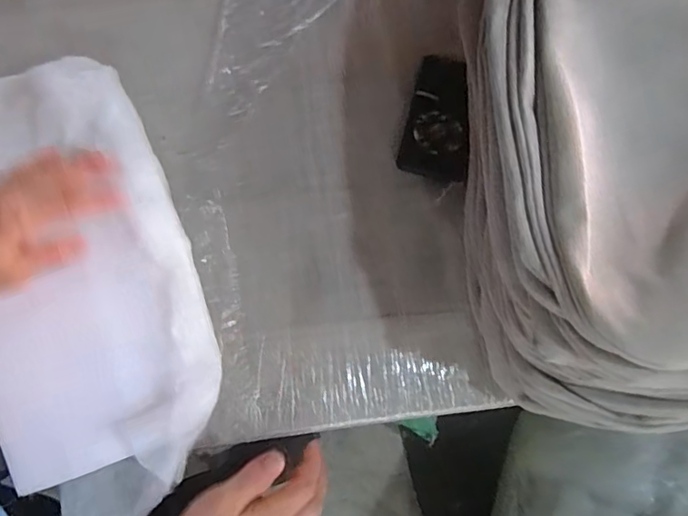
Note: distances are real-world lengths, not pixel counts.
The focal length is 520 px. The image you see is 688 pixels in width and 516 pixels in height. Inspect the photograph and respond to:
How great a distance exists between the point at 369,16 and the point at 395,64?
0.270 ft

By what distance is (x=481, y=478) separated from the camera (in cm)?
116.9

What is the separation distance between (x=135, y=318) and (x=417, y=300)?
29.3 cm

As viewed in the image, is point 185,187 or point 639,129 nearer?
point 639,129

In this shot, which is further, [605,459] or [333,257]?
[605,459]

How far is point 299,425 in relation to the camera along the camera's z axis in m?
0.54

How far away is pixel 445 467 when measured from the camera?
1.19 m

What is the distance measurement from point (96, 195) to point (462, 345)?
39.1 cm

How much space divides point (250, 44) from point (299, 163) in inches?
6.98

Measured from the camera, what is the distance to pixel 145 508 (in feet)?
1.53

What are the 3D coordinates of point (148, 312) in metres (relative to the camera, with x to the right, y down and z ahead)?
(-0.189, 0.053, 0.485)

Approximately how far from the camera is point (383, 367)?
1.832 ft

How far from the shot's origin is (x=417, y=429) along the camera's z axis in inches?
46.18

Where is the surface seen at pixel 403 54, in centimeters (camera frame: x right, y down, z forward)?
(7.1, -25.4, 68.0)

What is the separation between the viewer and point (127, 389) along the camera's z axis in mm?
472

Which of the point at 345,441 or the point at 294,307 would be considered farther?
the point at 345,441

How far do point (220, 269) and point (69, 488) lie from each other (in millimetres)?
259

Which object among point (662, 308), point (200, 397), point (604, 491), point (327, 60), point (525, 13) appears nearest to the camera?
point (662, 308)

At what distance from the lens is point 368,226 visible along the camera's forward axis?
23.91 inches

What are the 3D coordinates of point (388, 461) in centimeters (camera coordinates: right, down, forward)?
(10.0, 47.6, 121.1)

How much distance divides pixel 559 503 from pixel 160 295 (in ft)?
2.68

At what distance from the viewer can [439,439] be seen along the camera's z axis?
119.6cm

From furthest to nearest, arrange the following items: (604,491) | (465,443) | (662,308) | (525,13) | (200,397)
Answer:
(465,443), (604,491), (525,13), (200,397), (662,308)
